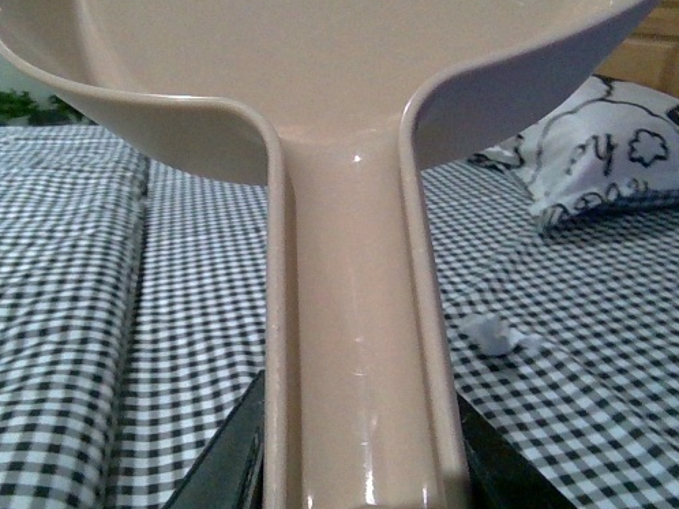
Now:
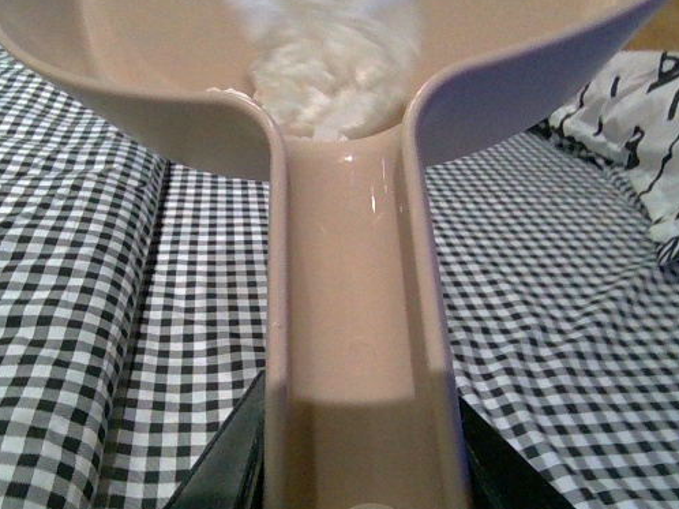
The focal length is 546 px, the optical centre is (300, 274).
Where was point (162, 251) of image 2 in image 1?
[146, 286]
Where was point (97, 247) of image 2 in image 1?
[94, 281]
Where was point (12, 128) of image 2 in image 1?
[18, 215]
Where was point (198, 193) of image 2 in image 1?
[170, 242]
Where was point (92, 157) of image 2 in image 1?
[83, 225]
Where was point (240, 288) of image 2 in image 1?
[209, 301]
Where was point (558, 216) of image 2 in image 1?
[463, 213]
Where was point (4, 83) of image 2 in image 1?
[6, 184]
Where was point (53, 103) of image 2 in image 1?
[47, 192]
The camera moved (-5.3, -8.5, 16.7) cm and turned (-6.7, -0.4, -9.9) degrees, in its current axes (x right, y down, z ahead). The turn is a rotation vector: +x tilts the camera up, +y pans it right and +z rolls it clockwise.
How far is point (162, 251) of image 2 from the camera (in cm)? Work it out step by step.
Match in image 1: (146, 286)
Lens distortion: small
Without the rotation = (146, 286) rotated by (6.7, 0.4, 9.9) degrees = (155, 196)
Disparity in y = 196 - 251 = -55 px
Pixels from centre = 196 - 274 = -78 px
Depth = (focal length · move down - pixels from centre · move ahead) / disparity = (546 · (-8.5) - (-78) · 16.7) / (-55) = (-4641 - (-1302.6)) / (-55) = -3338.4 / (-55) = 60.7 cm
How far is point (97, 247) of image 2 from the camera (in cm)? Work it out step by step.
Match in image 1: (94, 281)
Lens distortion: small
Without the rotation = (94, 281) rotated by (6.7, 0.4, 9.9) degrees = (104, 182)
Disparity in y = 182 - 247 = -65 px
Pixels from centre = 182 - 274 = -92 px
Depth = (focal length · move down - pixels from centre · move ahead) / disparity = (546 · (-8.5) - (-92) · 16.7) / (-65) = (-4641 - (-1536.4)) / (-65) = -3104.6 / (-65) = 47.8 cm
